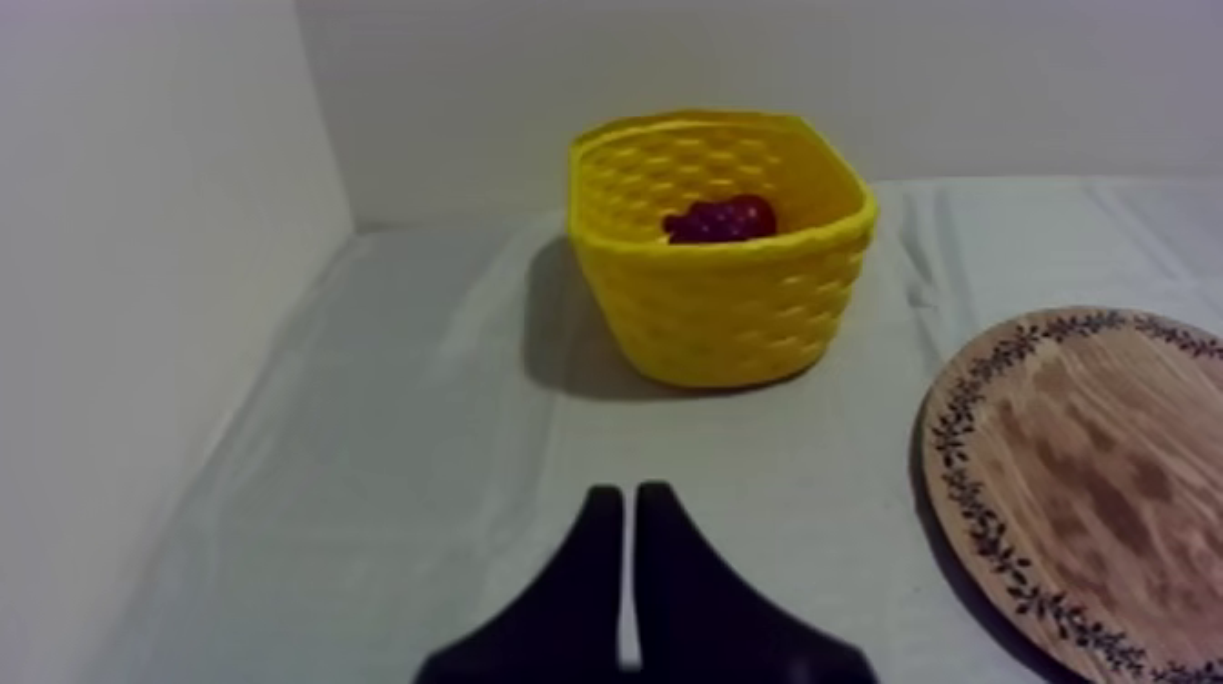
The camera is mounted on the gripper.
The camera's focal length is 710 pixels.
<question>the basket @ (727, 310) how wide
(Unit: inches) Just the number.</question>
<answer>6.9</answer>
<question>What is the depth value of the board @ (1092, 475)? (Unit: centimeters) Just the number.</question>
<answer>33.3</answer>
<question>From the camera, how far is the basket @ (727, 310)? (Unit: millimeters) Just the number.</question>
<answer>401</answer>
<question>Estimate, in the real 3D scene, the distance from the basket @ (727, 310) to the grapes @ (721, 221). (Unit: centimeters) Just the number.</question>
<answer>14.2</answer>
